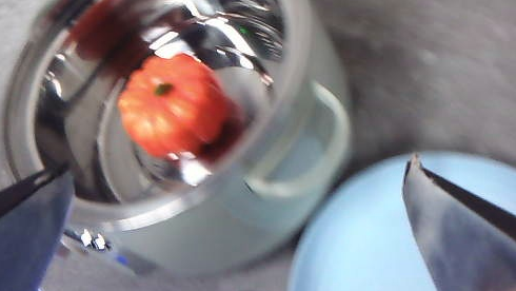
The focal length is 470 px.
Pointing the fingers straight at the blue plate at pixel <369, 273> calls for a shift of 89 mm to the right and 169 mm down.
The distance from the fingertips to the steamer at pixel <312, 136> is 157 mm.
In the pointing direction, the distance still to close between the jaws and the orange pumpkin at pixel <170, 107> is 193 mm.
The scene depth at the blue plate at pixel <369, 273> is 328 mm.
